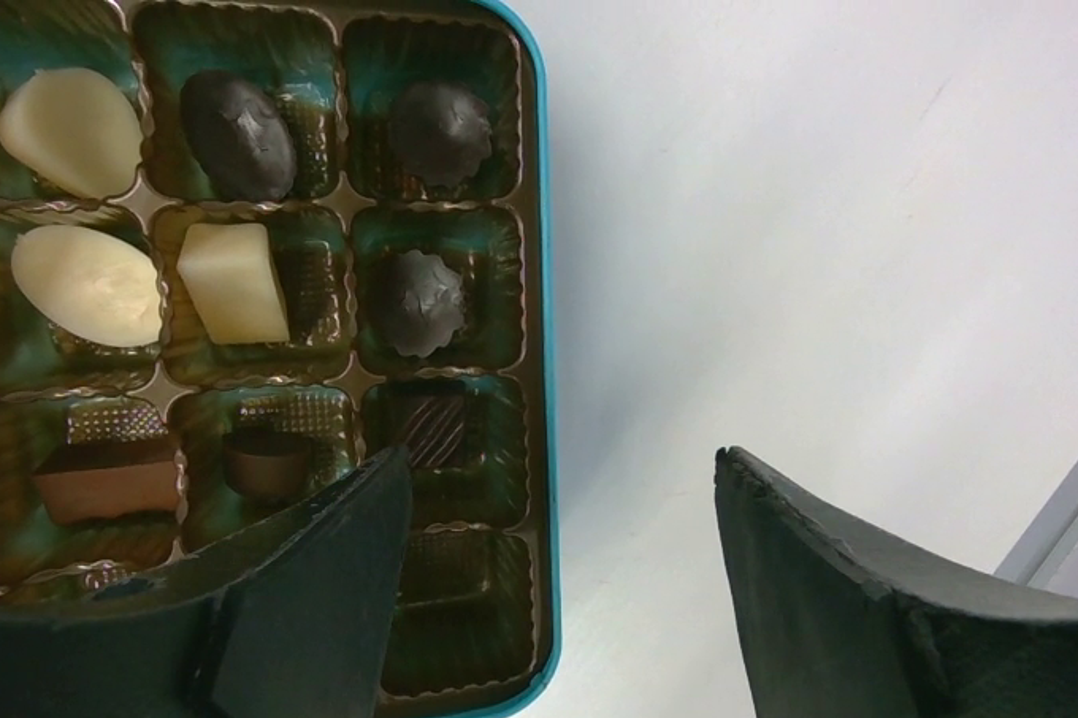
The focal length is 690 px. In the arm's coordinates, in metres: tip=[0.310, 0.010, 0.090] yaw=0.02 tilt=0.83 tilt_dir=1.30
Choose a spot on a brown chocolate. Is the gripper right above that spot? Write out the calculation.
Brown chocolate: pixel (103, 479)
Going straight down, the gripper lands at: (530, 438)
Offset right in the image ≈ -0.104 m
Offset up in the image ≈ -0.011 m
Image right, in the arm's axes = (cos(yaw), sin(yaw)) = (cos(0.02), sin(0.02)) = (1.000, 0.020)
Image up, in the arm's axes = (-sin(yaw), cos(yaw)) = (-0.020, 1.000)
Move = offset right × image right + offset up × image up = -0.104 × (1.000, 0.020) + (-0.011) × (-0.020, 1.000) = (-0.104, -0.013) m
Goal = tip + move = (0.310, 0.010) + (-0.104, -0.013) = (0.206, -0.003) m
Length of the move = √((-0.104)² + (-0.013)²) = 0.105 m
Lined up (within 0.02 m)? 0.105 ≥ 0.02, so no
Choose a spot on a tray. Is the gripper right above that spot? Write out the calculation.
Tray: pixel (24, 389)
Going straight down, the gripper lands at: (530, 438)
Offset right in the image ≈ -0.121 m
Offset up in the image ≈ 0.012 m
Image right, in the arm's axes = (cos(yaw), sin(yaw)) = (cos(0.02), sin(0.02)) = (1.000, 0.020)
Image up, in the arm's axes = (-sin(yaw), cos(yaw)) = (-0.020, 1.000)
Move = offset right × image right + offset up × image up = -0.121 × (1.000, 0.020) + 0.012 × (-0.020, 1.000) = (-0.121, 0.010) m
Goal = tip + move = (0.310, 0.010) + (-0.121, 0.010) = (0.189, 0.020) m
Length of the move = √((-0.121)² + 0.010²) = 0.121 m
Lined up (within 0.02 m)? 0.121 ≥ 0.02, so no
